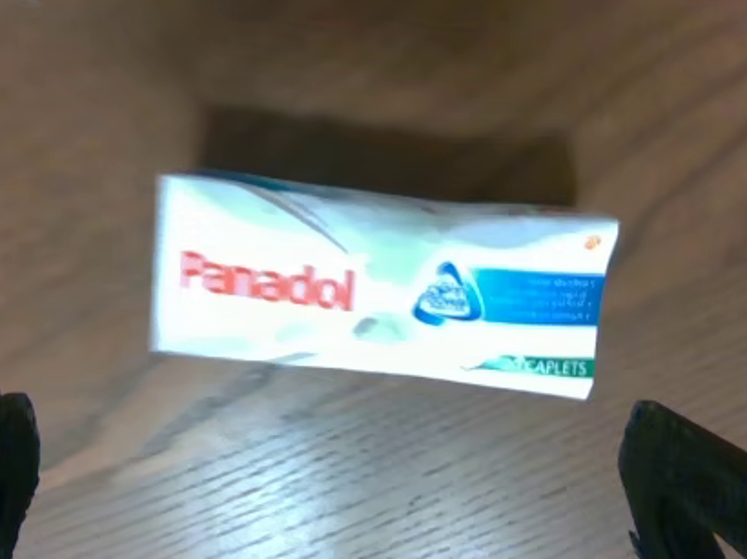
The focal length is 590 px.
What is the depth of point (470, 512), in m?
0.20
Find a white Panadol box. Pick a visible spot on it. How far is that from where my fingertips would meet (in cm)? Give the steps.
Where the fingertips would meet: pixel (326, 446), depth: about 9.5 cm
White Panadol box: pixel (327, 277), depth: about 15.4 cm
Forward = object depth - fingertip depth = 15.4 - 9.5 = 5.9 cm
Right of the fingertips: about 0.0 cm
Down from the fingertips: about -2.2 cm
Distance = sqrt(forward^2 + right^2 + down^2) = sqrt(5.9^2 + 0.0^2 + (-2.2)^2) = 6.3 cm
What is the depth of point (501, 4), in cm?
17.5
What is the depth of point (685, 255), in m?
0.18
